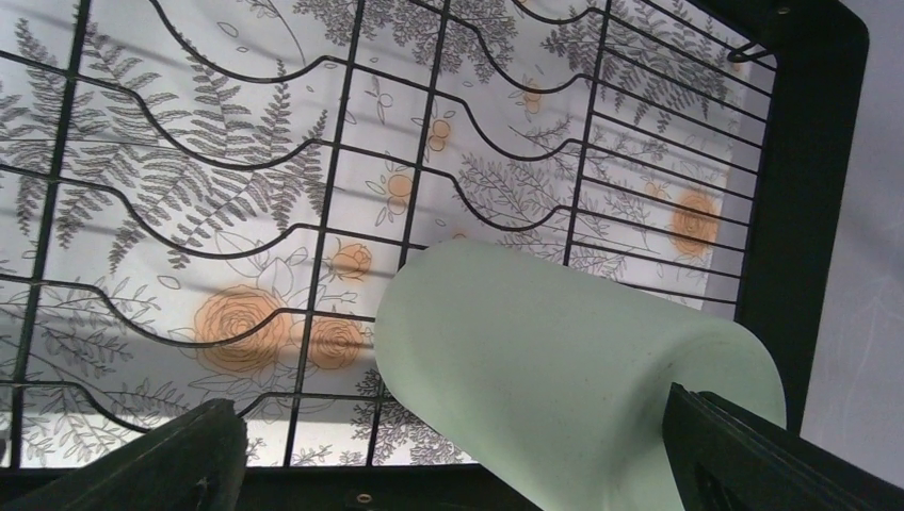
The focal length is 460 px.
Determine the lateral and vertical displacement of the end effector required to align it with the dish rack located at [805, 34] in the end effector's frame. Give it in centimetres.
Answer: Right by 20.4cm / up by 7.7cm
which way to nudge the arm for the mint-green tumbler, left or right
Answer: Right
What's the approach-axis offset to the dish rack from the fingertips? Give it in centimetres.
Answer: About 24.0cm
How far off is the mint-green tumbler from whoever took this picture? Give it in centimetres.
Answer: About 12.1cm
